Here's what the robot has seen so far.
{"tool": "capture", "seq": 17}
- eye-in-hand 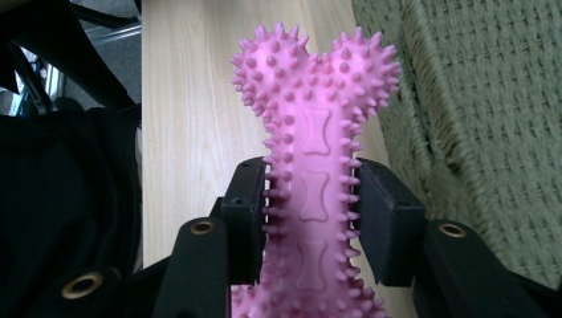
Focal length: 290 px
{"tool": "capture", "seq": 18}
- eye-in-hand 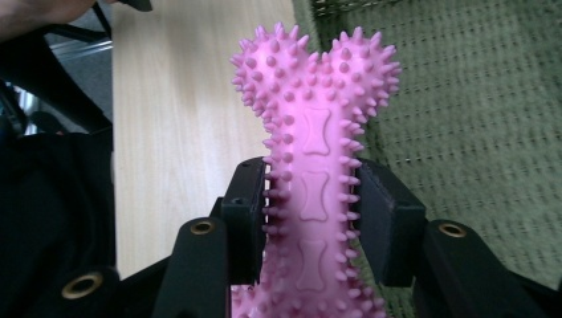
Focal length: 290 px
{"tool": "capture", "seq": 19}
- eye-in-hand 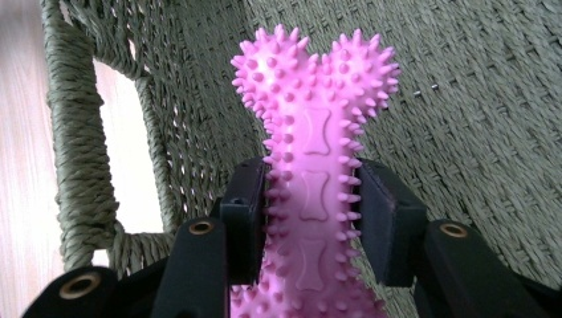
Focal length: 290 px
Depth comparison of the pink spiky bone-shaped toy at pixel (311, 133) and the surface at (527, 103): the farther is the surface at (527, 103).
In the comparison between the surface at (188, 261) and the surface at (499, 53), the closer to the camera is the surface at (188, 261).
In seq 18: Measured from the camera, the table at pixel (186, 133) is 33.2 centimeters away.
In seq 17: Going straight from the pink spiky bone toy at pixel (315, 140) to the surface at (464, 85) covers 23.6 centimeters.
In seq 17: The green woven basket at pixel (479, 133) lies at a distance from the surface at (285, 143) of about 22.5 centimeters.
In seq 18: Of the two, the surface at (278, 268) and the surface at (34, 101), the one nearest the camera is the surface at (278, 268).
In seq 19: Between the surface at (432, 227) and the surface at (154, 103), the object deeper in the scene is the surface at (154, 103).
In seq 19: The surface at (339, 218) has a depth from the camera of 7.3 centimeters.
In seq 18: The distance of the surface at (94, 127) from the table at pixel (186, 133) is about 38.6 centimeters.
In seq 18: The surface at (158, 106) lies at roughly 34.8 centimeters from the camera.
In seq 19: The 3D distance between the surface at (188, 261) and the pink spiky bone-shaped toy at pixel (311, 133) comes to 4.1 centimeters.
